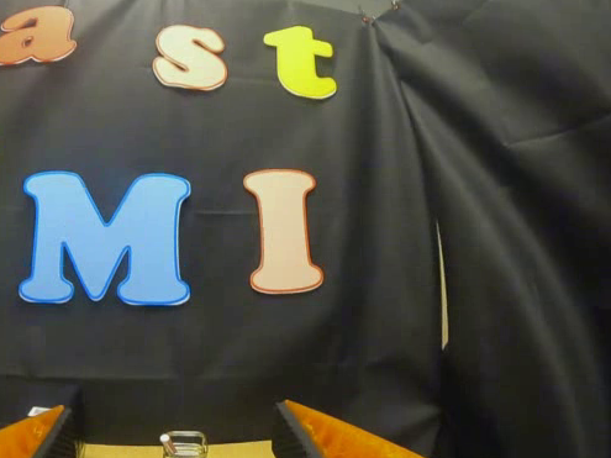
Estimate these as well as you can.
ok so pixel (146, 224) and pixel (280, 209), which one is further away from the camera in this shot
Pixel (280, 209)
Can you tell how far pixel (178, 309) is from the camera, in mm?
692 mm
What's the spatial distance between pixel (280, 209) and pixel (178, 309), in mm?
309 mm
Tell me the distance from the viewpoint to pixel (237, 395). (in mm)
700 mm
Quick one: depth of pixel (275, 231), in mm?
801 mm
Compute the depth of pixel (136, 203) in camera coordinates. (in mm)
701 mm
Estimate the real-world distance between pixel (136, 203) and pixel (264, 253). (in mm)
276 mm
